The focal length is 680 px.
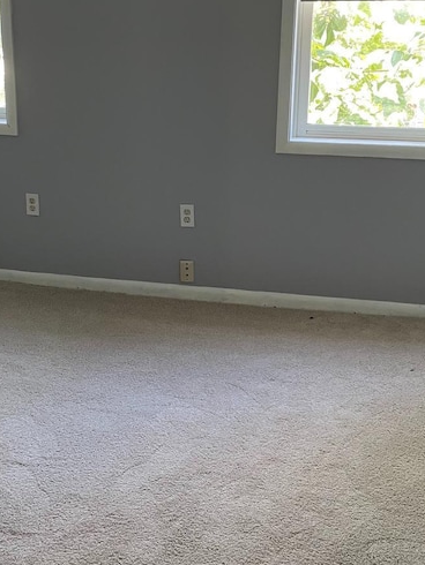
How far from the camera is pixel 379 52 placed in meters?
2.93

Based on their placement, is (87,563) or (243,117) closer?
(87,563)

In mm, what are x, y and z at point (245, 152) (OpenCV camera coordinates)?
(151, -598, 3087)

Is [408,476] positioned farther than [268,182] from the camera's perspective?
No

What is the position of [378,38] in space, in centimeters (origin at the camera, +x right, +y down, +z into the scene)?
(73, -107, 291)

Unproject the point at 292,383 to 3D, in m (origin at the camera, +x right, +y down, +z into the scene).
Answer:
(0.31, 0.38, 2.69)

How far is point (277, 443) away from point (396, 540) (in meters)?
0.52

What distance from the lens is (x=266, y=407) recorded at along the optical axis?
253 cm

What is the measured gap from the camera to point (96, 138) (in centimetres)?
320

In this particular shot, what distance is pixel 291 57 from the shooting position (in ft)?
9.48

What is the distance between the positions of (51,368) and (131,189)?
0.97 meters

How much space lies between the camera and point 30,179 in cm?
336

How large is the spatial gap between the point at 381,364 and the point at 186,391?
31.9 inches

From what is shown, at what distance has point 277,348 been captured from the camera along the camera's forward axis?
294cm

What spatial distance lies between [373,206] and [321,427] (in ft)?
3.69

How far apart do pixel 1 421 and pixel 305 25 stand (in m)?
2.04

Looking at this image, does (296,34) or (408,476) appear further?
(296,34)

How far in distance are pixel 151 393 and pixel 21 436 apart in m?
0.50

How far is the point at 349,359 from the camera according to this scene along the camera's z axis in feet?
9.39

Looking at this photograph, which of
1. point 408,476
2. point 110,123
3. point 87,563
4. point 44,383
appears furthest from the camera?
point 110,123

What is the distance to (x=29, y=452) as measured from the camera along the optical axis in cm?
226

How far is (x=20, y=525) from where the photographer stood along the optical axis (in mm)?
1950

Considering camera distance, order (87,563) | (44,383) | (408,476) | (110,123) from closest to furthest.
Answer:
(87,563)
(408,476)
(44,383)
(110,123)
